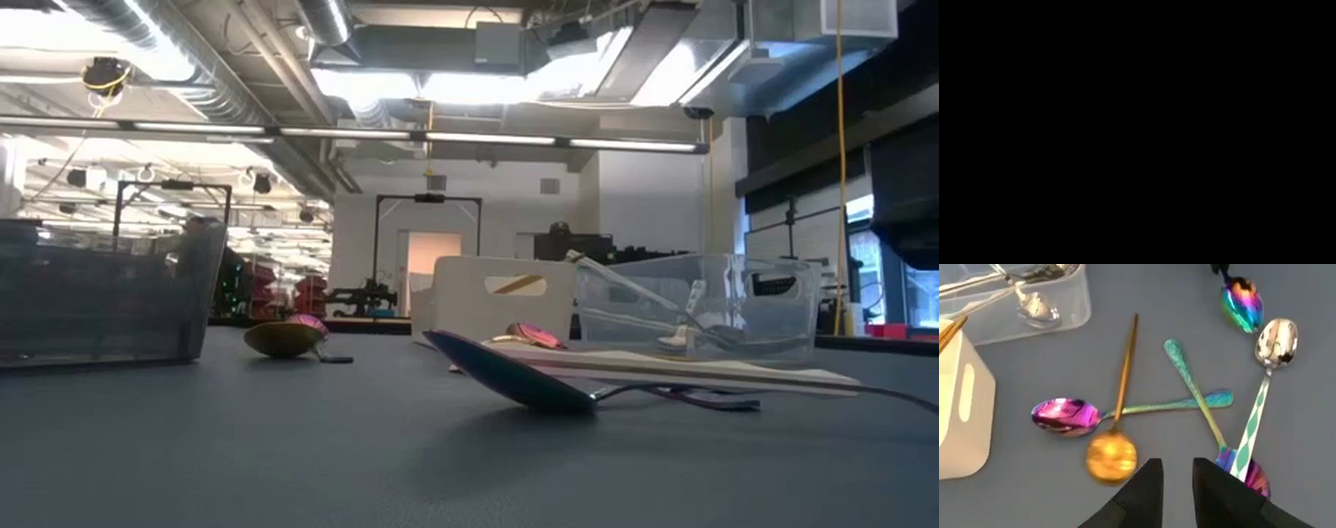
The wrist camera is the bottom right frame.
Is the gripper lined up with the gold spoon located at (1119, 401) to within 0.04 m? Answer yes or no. No
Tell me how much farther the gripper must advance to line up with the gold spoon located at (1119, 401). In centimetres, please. 23.4 cm
